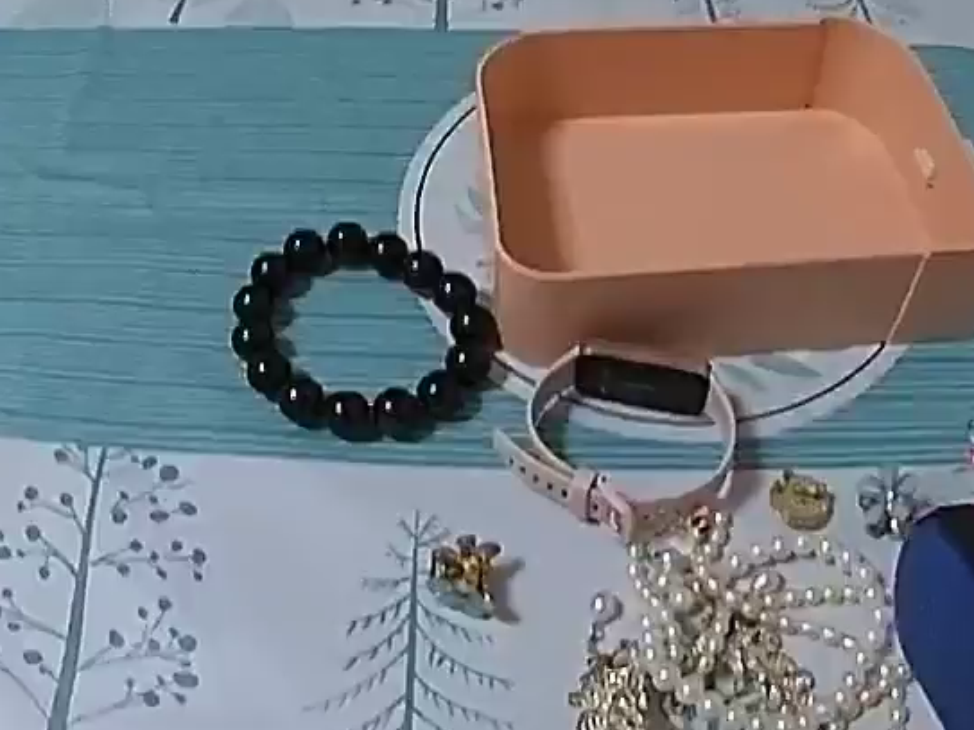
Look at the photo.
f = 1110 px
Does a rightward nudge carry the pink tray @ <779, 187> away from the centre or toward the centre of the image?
away from the centre
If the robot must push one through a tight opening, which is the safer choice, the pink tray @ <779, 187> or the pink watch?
the pink watch
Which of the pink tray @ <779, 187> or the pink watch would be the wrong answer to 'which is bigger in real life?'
the pink watch
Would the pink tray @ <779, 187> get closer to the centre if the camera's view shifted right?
yes
